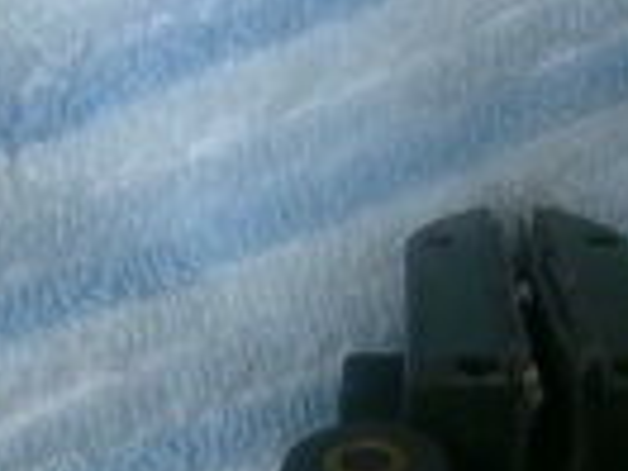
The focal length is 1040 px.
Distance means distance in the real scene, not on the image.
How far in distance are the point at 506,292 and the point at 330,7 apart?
0.178 ft

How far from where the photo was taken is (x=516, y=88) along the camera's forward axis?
116mm

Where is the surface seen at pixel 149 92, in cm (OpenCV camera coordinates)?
(-1.8, -1.6, 12.1)

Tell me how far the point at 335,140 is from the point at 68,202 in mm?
30

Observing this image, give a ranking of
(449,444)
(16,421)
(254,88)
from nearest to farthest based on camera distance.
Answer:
1. (449,444)
2. (16,421)
3. (254,88)

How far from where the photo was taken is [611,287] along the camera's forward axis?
88 millimetres

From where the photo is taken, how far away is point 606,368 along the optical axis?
0.250 feet

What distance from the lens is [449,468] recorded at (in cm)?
7.2

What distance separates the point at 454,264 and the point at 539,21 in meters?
0.038

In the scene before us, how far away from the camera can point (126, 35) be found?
121mm

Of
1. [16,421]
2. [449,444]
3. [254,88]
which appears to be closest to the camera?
[449,444]

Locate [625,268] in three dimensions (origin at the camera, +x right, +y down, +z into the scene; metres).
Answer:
(0.028, 0.003, 0.091)

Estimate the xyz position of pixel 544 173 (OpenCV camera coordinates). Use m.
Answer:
(0.026, -0.007, 0.115)

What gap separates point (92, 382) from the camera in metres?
0.111

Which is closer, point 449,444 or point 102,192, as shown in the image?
point 449,444

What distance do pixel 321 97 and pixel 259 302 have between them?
2.7cm

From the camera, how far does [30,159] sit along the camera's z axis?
11.9 centimetres

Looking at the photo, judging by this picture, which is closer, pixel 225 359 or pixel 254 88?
pixel 225 359

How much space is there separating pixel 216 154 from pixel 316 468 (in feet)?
0.174

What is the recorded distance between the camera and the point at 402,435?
0.075 metres

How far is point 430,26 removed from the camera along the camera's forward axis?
0.123m

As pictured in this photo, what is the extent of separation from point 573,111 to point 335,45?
3.2 cm
